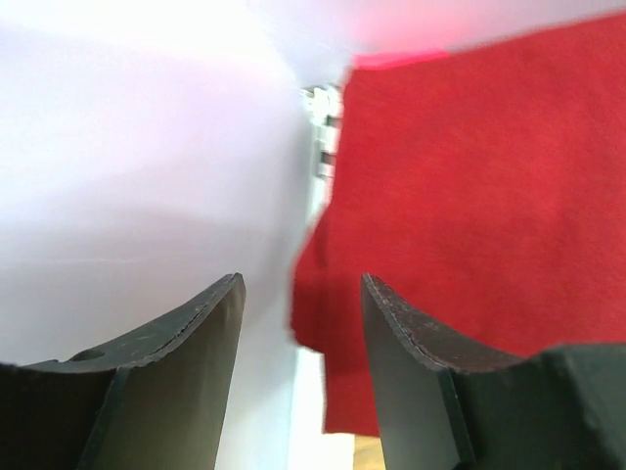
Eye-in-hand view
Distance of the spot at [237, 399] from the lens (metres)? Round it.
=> 0.20 metres
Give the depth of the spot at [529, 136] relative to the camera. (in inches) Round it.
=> 8 inches
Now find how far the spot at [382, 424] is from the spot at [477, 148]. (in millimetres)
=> 158 millimetres
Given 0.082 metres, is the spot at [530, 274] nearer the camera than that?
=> No
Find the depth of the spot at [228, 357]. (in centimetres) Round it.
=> 13 centimetres
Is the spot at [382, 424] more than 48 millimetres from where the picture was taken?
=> Yes
